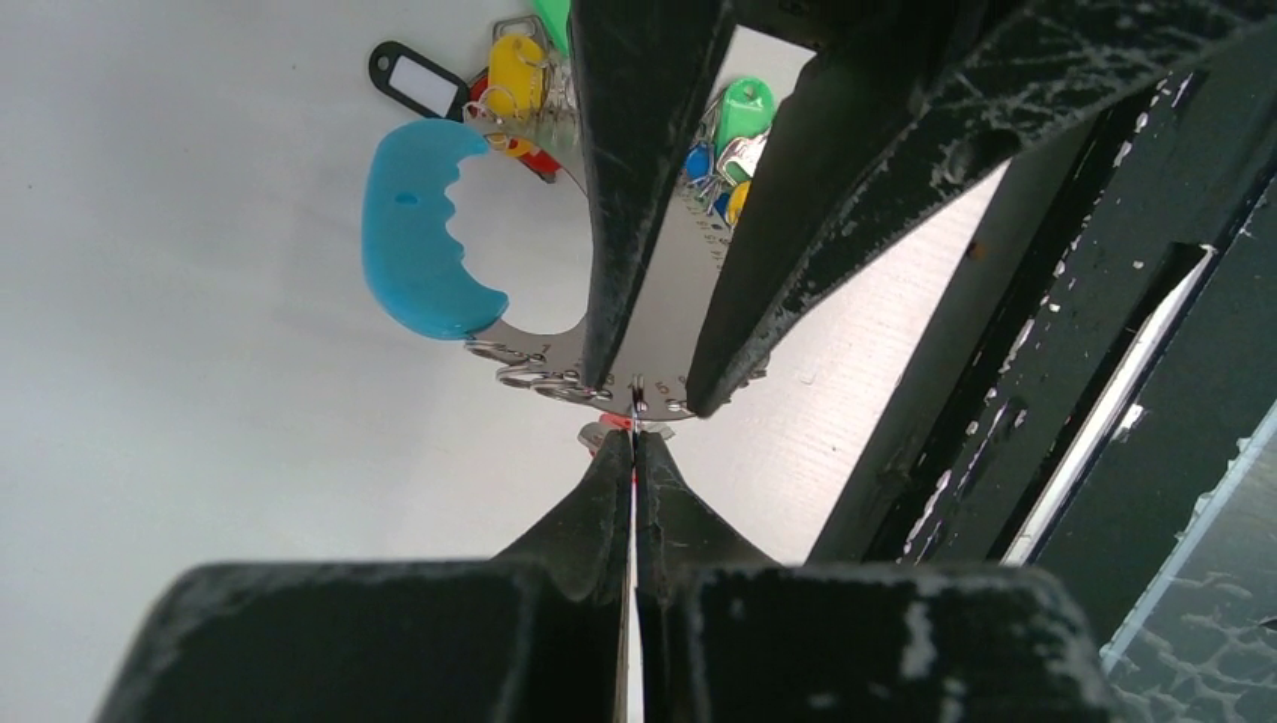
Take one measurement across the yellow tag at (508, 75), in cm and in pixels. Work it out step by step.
Real size ≈ 2.3 cm
Opposite edges: (488, 74), (544, 78)
Size in pixels = √((544 − 488)² + (78 − 74)²) = 56 px
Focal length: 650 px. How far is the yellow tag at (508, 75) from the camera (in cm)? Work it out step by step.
Depth = focal length × real size ÷ size in pixels = 650 × 2.3 ÷ 56 = 26.7 cm
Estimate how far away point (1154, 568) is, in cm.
31.4
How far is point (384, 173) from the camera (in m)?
0.183
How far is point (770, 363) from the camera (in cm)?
30.3
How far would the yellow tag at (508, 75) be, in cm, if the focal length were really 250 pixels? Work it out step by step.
Depth = focal length × real size ÷ size in pixels = 250 × 2.3 ÷ 56 = 10.3 cm
